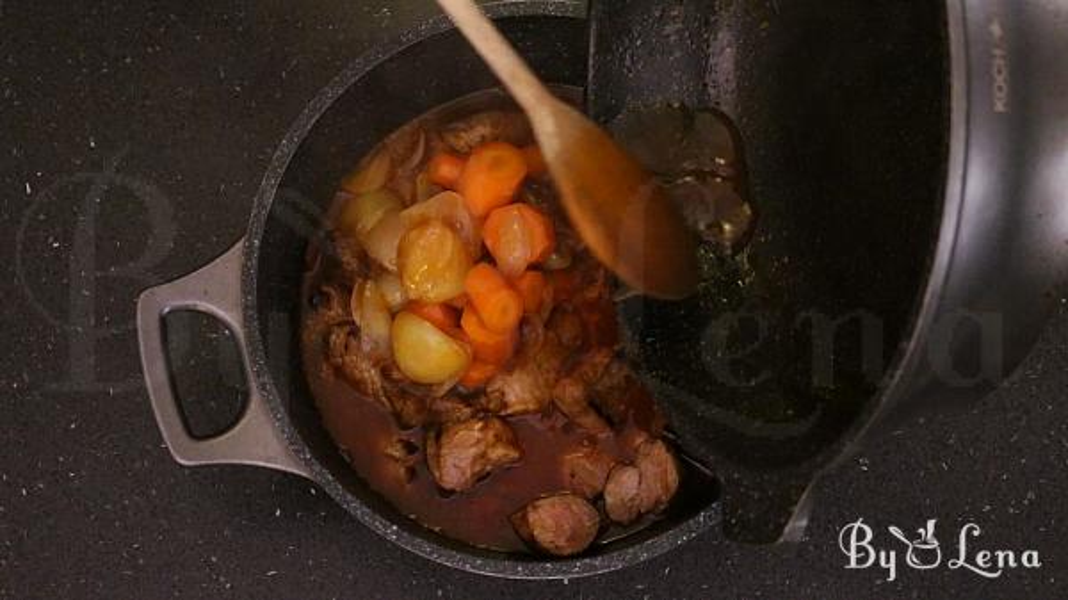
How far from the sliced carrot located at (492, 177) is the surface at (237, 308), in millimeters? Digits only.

136

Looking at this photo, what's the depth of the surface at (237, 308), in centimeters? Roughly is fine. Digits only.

84

